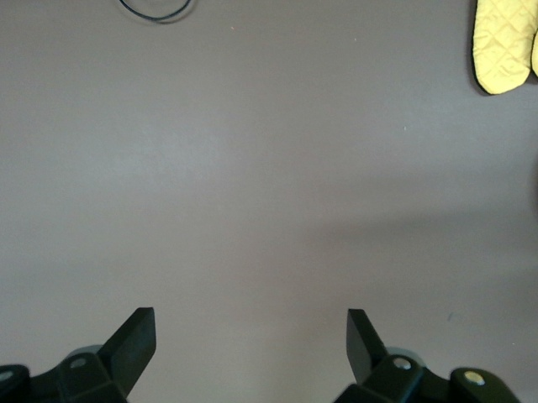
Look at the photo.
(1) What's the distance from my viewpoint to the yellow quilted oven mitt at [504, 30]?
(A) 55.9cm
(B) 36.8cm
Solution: (A)
